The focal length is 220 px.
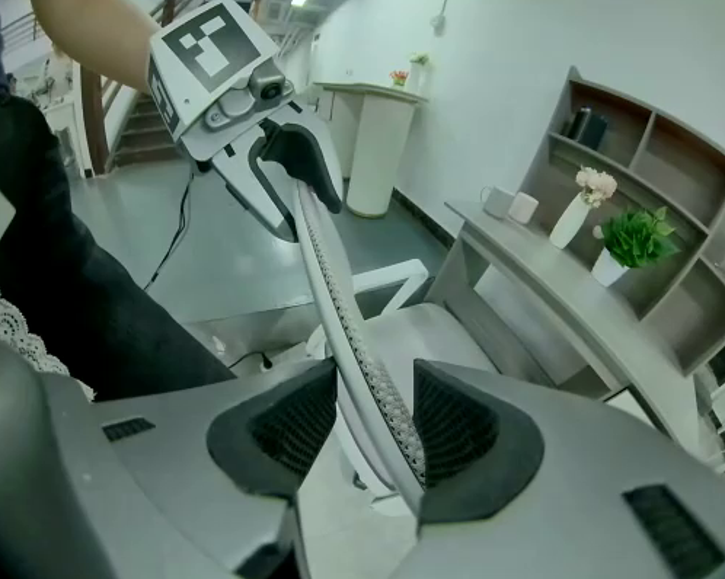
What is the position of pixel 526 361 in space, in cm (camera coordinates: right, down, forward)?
(65.9, 31.6, 75.8)

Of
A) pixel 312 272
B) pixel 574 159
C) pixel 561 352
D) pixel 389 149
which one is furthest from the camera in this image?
pixel 389 149

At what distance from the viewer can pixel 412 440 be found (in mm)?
91

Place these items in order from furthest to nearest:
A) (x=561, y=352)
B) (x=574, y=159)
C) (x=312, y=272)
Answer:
(x=561, y=352) > (x=574, y=159) > (x=312, y=272)

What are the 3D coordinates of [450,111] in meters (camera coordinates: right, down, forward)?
(0.501, -1.014, 0.950)

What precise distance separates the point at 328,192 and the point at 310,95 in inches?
108.94

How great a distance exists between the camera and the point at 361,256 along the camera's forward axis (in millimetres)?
1071

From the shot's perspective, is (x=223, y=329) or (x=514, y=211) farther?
(x=223, y=329)

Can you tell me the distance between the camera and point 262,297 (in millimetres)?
793

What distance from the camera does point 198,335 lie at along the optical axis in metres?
0.70

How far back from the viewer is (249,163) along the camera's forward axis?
14.8 cm

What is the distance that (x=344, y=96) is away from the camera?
3.966 ft

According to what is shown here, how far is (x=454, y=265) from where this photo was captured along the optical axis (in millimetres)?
795

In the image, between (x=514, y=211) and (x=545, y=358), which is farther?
(x=545, y=358)

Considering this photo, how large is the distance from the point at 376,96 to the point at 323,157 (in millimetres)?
1078

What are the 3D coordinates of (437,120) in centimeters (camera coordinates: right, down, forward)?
(45.2, -102.7, 105.1)

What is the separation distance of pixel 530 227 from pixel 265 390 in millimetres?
905

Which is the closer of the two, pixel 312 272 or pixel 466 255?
pixel 312 272

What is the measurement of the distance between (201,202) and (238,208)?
0.932 ft

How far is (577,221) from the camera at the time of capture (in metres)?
0.51

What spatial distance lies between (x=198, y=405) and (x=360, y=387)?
0.07 m

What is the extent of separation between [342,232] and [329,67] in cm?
311.7

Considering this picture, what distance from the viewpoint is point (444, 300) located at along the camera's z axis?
0.98 metres
